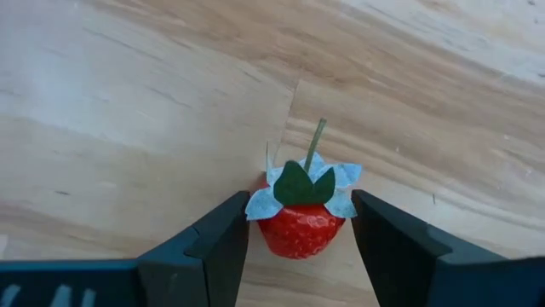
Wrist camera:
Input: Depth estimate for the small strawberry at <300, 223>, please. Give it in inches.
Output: 3.6 inches
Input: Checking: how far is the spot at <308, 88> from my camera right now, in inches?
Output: 4.4 inches
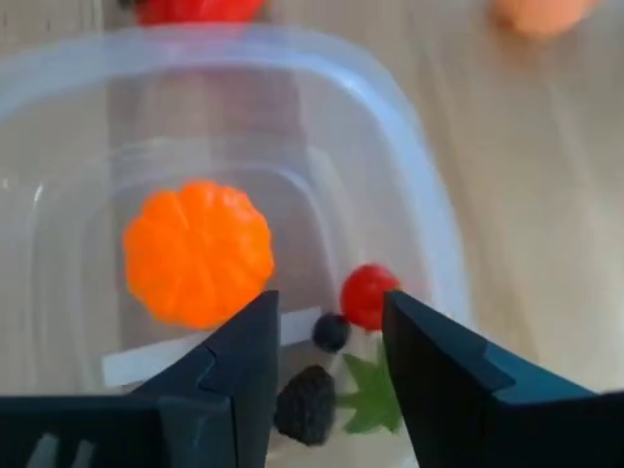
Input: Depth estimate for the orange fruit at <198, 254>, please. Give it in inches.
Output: 5.5 inches
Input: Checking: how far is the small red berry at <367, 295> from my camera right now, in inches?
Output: 6.5 inches
